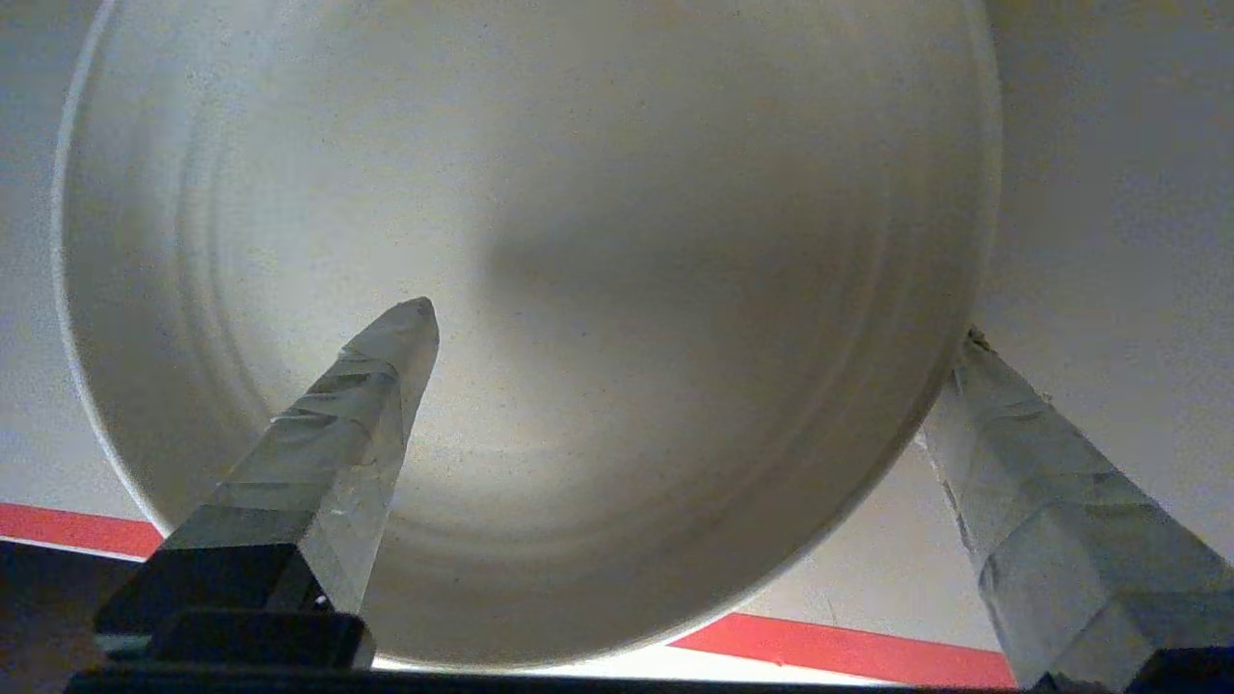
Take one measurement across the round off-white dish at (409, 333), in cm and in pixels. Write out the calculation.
Actual size ≈ 18.9 cm
Endpoints: (71, 333), (961, 333)
Size in the image = 961 − 71 = 890 px
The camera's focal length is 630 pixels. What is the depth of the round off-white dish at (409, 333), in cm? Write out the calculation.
Depth = focal length × actual size ÷ size in the image = 630 × 18.9 ÷ 890 = 13.4 cm
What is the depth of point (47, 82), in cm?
18.5
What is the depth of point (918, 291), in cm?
12.0
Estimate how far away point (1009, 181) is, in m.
0.131
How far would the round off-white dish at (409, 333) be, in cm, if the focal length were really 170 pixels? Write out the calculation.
Depth = focal length × actual size ÷ size in the image = 170 × 18.9 ÷ 890 = 3.6 cm
